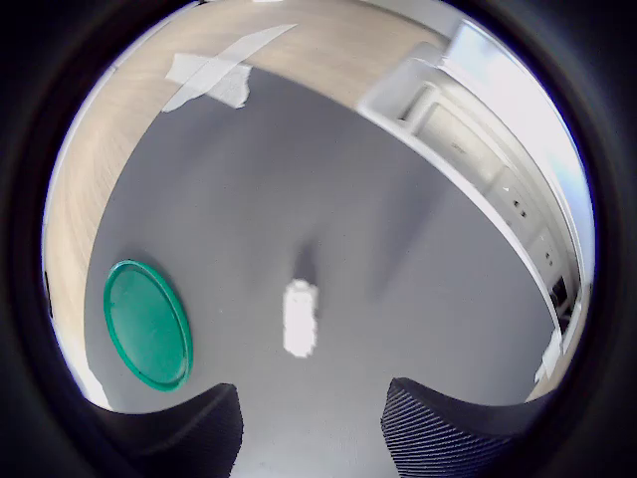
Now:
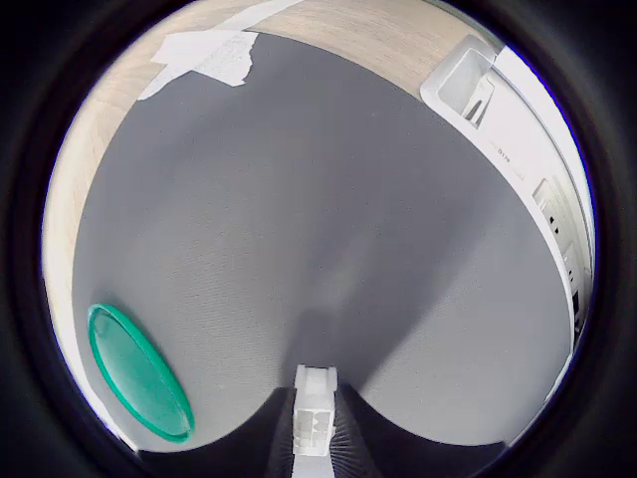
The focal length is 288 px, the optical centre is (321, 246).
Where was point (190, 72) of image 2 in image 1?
[204, 95]
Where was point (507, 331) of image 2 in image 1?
[438, 270]
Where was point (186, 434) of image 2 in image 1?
[184, 374]
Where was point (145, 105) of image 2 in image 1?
[168, 116]
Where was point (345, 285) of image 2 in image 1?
[304, 227]
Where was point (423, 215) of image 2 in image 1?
[353, 183]
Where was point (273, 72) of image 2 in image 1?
[262, 99]
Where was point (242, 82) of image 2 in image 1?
[242, 105]
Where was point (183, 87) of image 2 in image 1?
[199, 105]
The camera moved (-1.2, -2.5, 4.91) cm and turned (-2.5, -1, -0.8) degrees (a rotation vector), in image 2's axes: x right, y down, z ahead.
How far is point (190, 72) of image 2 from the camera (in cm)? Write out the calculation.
Match in image 1: (204, 95)
Lens distortion: too large to triangulate
Depth ≈ 8.1 cm
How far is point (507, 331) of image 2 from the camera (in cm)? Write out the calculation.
Match in image 1: (438, 270)
Lens distortion: too large to triangulate
Depth ≈ 7.4 cm
